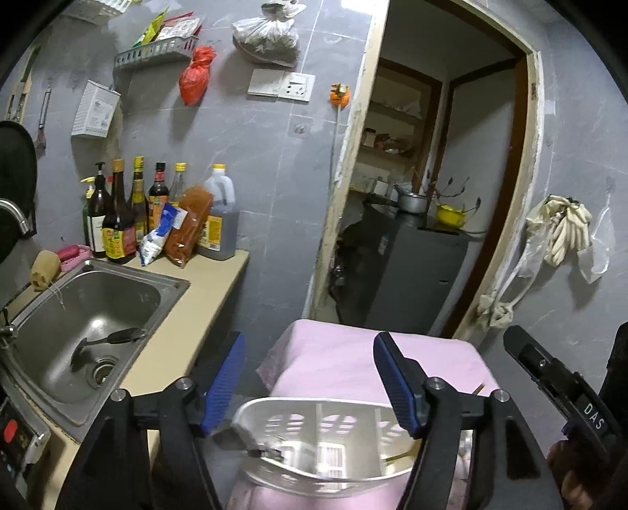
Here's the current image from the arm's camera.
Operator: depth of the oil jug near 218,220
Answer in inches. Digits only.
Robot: 22.5
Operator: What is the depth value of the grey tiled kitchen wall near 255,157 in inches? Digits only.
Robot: 23.5
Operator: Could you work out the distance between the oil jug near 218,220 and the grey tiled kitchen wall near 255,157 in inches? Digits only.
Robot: 8.0
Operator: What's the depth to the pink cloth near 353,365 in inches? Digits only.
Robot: 15.2
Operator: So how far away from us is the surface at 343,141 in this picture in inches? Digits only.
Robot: 23.2
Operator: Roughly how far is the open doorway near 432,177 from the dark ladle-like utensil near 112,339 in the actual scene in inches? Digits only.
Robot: 81.5
